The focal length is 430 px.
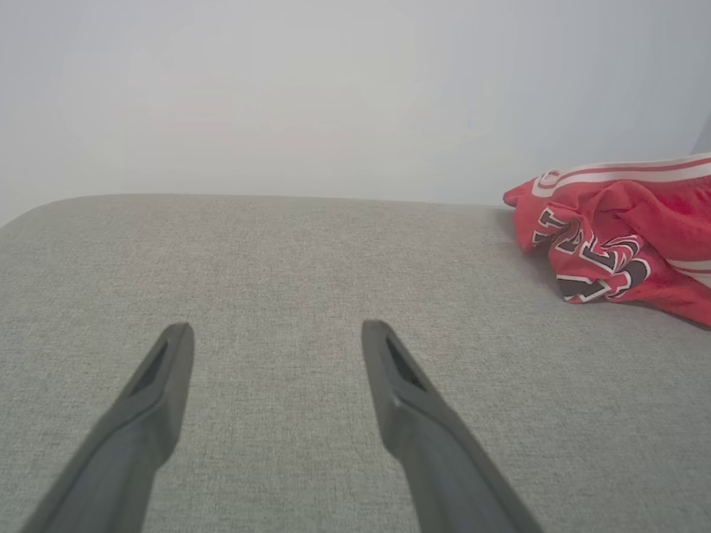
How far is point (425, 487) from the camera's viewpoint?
0.238 feet

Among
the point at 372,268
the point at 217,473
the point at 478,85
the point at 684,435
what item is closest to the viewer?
the point at 217,473

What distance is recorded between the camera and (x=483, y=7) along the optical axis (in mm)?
599

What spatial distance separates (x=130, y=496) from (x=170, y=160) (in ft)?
2.147

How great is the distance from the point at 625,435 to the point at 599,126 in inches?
23.85

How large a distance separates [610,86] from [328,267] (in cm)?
58.9

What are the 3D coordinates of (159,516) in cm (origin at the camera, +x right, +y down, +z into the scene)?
(-9.1, 11.7, 18.5)

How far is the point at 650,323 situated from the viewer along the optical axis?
34.1 centimetres

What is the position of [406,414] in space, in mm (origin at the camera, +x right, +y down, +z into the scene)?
(9, 27, 80)

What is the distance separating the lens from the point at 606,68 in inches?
26.60

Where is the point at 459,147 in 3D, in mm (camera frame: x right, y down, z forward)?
(159, -187, 702)

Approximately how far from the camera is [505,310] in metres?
0.330

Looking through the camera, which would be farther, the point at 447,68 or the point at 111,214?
the point at 447,68

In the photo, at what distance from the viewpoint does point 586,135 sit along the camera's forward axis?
728 mm

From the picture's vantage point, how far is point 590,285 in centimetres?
33.9

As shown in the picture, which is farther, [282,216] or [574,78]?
[574,78]

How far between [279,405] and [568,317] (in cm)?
22.0

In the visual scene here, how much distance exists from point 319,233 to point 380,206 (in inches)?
3.95

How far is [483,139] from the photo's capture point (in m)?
0.701

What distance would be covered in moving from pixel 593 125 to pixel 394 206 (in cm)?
43.3

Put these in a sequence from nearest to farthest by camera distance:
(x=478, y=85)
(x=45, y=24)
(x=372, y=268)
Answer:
(x=372, y=268) < (x=45, y=24) < (x=478, y=85)

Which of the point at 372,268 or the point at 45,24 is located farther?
the point at 45,24

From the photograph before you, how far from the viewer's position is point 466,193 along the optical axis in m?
0.746
